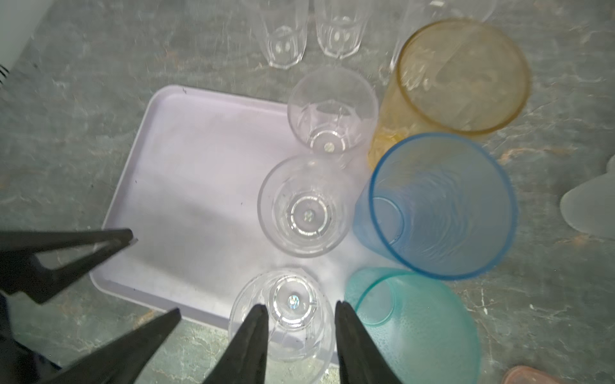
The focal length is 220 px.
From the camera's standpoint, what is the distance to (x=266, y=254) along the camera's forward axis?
0.872 feet

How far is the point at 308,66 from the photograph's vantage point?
0.319 metres

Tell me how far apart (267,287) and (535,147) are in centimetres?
37.0

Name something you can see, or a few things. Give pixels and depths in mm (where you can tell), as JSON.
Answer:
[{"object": "tall teal dimpled tumbler", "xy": [415, 332]}, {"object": "tall blue tumbler", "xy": [439, 205]}, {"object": "grey marbled bench", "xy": [83, 116], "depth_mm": 332}]

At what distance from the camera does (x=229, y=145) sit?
0.299 m

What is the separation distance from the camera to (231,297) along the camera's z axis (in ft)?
0.851

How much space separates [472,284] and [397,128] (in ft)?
0.660

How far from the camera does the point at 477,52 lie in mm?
155

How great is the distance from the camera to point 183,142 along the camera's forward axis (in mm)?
305

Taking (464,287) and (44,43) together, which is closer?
(464,287)

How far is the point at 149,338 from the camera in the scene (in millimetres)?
141

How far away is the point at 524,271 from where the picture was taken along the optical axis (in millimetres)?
241

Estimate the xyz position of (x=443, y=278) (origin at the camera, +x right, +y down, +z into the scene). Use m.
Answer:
(0.080, 0.046, 0.119)

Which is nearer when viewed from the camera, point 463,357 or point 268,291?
point 463,357

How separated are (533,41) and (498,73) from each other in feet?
0.863

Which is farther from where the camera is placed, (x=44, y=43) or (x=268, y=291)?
(x=44, y=43)

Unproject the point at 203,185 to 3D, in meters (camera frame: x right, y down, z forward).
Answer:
(-0.130, -0.006, 0.290)

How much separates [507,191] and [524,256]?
0.633ft
